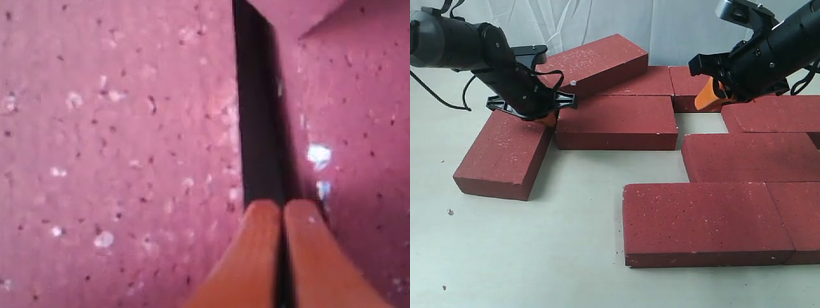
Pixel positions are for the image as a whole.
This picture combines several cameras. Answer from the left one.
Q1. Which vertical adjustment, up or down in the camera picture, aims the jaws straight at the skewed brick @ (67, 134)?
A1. Up.

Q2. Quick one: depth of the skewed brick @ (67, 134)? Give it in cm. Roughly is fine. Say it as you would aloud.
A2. Eleven centimetres.

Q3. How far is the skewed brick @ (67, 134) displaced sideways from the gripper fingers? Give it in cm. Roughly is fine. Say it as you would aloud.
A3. Left: five centimetres.

